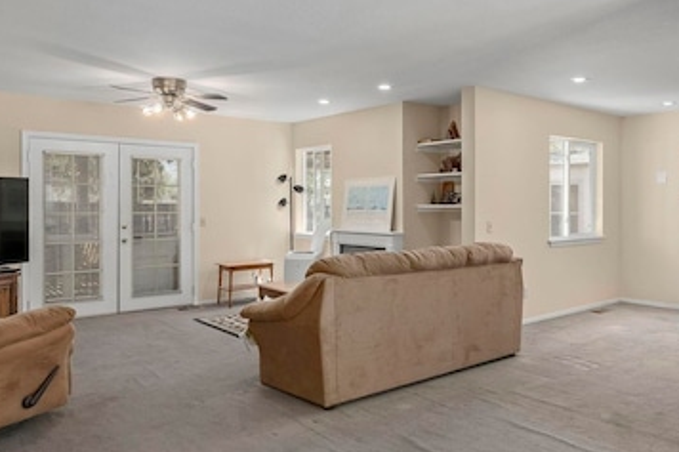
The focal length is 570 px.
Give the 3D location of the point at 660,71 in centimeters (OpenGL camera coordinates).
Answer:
(280, 135, -475)

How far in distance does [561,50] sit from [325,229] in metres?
4.13

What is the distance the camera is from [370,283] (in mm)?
3686

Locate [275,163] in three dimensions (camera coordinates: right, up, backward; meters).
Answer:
(-0.87, 0.89, -8.14)

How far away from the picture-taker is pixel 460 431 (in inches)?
124

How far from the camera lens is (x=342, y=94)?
19.9 feet

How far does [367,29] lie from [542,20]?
1.14m

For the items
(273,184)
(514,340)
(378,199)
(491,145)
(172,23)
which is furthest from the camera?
(273,184)

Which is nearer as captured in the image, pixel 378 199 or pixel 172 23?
pixel 172 23

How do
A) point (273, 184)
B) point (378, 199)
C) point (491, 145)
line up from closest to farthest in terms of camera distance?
point (491, 145), point (378, 199), point (273, 184)

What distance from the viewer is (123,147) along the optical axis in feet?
22.8

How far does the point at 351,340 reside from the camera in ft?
11.9

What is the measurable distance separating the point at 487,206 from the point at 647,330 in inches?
81.4

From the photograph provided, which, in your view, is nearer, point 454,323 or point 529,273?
point 454,323

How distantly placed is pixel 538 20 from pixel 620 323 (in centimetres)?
384

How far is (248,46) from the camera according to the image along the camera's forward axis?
4.27 m

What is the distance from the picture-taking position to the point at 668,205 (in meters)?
6.79

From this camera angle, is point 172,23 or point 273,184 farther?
point 273,184

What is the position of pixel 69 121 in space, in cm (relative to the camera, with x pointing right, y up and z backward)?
(-295, 116, -658)

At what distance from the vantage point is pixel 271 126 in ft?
26.5

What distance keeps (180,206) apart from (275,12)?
4337mm

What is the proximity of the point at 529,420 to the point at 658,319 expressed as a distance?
3.76 meters

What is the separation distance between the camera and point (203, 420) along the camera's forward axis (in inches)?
137
